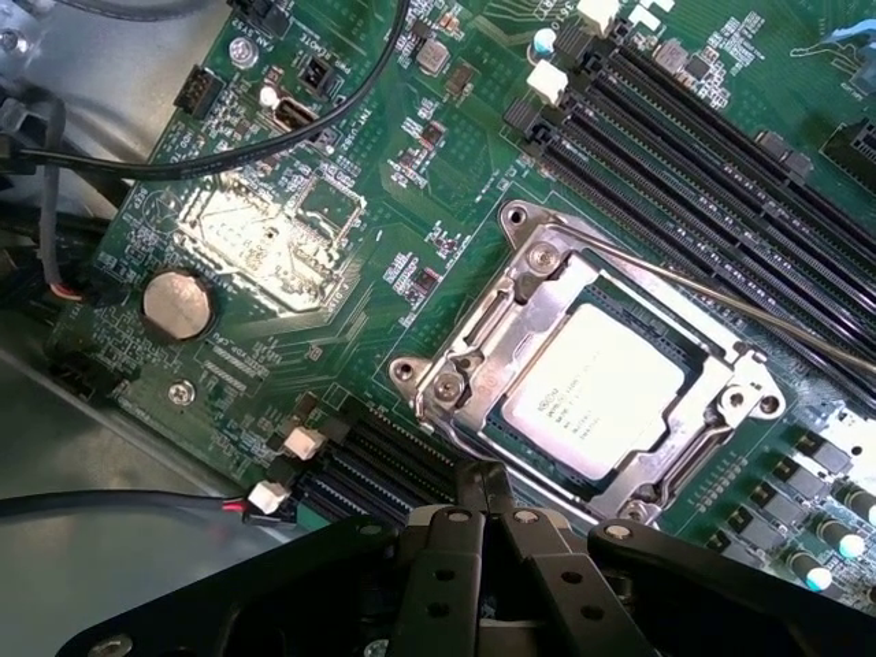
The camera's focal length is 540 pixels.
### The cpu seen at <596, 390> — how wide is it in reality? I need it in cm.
4.2 cm

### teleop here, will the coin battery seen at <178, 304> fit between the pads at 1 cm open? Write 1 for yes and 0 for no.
0

